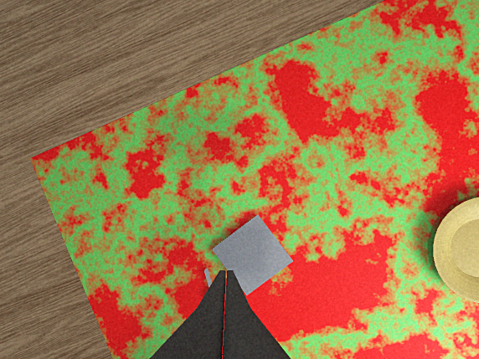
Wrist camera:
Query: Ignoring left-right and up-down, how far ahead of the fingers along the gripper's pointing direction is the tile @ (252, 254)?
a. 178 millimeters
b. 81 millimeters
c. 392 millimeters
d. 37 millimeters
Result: a
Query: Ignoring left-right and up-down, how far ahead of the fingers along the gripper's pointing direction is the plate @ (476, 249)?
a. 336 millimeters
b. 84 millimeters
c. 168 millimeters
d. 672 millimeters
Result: c
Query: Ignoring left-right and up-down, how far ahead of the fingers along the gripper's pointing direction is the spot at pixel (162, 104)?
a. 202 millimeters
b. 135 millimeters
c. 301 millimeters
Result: c
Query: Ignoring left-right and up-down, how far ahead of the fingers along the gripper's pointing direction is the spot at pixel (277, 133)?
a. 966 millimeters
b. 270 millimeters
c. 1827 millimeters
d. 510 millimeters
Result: b
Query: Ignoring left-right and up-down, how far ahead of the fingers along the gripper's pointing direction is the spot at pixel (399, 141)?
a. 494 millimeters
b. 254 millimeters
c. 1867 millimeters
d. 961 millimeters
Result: b
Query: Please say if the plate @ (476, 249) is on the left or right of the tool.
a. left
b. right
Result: b
